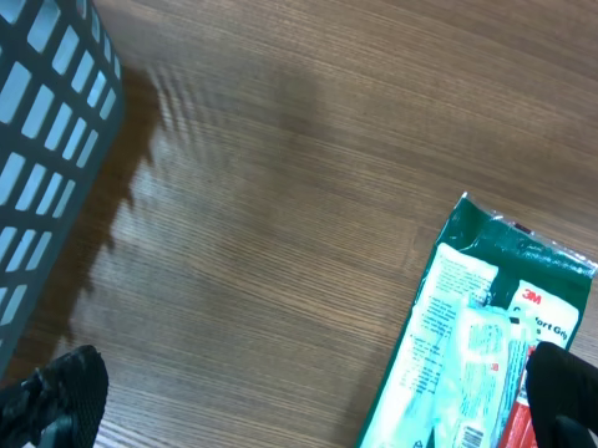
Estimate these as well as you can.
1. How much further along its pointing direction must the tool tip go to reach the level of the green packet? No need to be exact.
About 0.20 m.
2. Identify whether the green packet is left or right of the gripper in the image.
Hmm, right.
